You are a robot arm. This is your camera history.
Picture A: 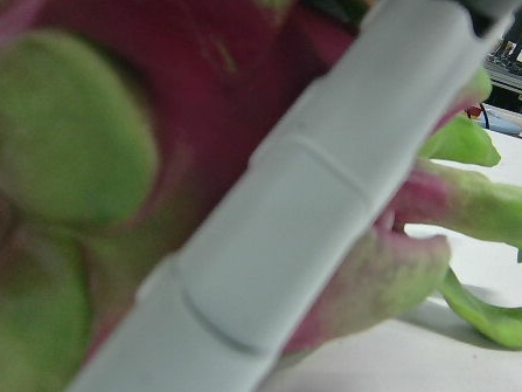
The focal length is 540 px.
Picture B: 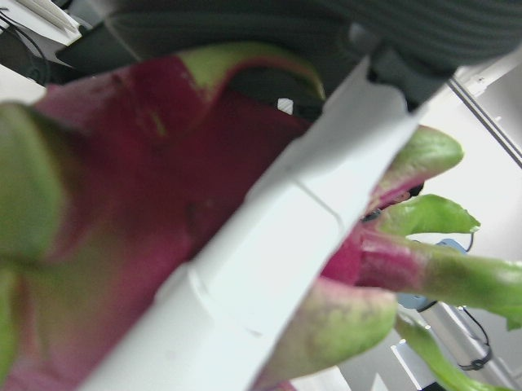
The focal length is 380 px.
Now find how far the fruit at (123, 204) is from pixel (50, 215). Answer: 0.014m
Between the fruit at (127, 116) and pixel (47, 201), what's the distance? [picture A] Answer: 0.018m
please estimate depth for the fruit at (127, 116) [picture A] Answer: 0.080m
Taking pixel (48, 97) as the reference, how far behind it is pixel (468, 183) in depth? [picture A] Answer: 0.122m
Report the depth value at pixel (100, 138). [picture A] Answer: 0.079m
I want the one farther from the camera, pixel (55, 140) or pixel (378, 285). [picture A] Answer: pixel (378, 285)
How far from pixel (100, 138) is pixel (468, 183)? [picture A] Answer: 0.159m
